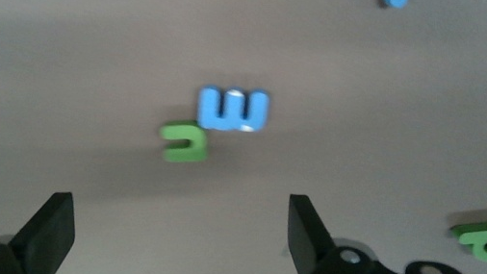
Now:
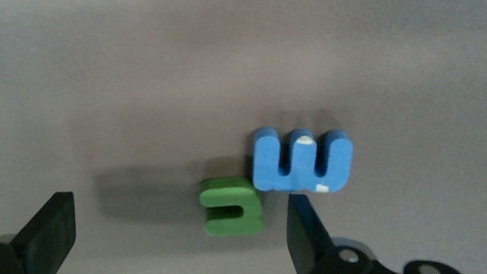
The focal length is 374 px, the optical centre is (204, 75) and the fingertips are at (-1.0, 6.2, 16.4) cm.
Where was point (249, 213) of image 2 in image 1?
[196, 145]
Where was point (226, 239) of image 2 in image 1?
[180, 165]
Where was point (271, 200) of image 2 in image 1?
[211, 135]
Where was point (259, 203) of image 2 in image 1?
[203, 138]
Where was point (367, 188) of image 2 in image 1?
[277, 130]
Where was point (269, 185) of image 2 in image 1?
[210, 124]
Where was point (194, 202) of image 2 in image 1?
[156, 137]
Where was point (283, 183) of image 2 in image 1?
[220, 123]
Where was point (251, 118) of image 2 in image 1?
[199, 77]
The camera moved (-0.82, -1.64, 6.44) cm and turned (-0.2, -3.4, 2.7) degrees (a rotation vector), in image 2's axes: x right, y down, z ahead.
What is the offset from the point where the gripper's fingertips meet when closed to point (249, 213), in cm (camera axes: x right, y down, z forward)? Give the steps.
In image 1: (196, 145)
Lens distortion: small
Corrected for the turn = (196, 145) rotated by (0.2, 3.4, -2.7) degrees = (221, 143)
Shift in y = 143 - 213 = -70 px
Pixels from centre = 143 - 75 = 68 px
Depth = (focal length * move down - pixels from centre * move ahead) / shift = (374 * (-1.64) - 68 * 6.44) / (-70) = (-613.36 - 437.92) / (-70) = -1051.28 / (-70) = 15.0 cm
Right of the camera = (x - centre x) * depth / focal length = (249 - 204) * 15.0 / 374 = 1.8 cm
Down from the camera = (y - centre y) * depth / focal length = (213 - 75) * 15.0 / 374 = 5.5 cm
Offset = (right, down, depth) - fingertips = (1.8, 5.5, 15.0) - (-1.0, 6.2, 16.4) = (2.8, -0.7, -1.4) cm
Between the fingers? maybe
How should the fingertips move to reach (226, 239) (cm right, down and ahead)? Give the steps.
In image 1: (180, 165)
Lens distortion: small
Corrected for the turn = (180, 165) rotated by (0.2, 3.4, -2.7) degrees = (206, 164)
Shift in y = 164 - 239 = -75 px
Pixels from centre = 164 - 75 = 89 px
Depth = (focal length * move down - pixels from centre * move ahead) / shift = (374 * (-1.64) - 89 * 6.44) / (-75) = (-613.36 - 573.16) / (-75) = -1186.52 / (-75) = 15.8 cm
Right of the camera = (x - centre x) * depth / focal length = (226 - 204) * 15.8 / 374 = 0.9 cm
Down from the camera = (y - centre y) * depth / focal length = (239 - 75) * 15.8 / 374 = 6.9 cm
Offset = (right, down, depth) - fingertips = (0.9, 6.9, 15.8) - (-1.0, 6.2, 16.4) = (1.9, 0.7, -0.6) cm
Between the fingers? yes
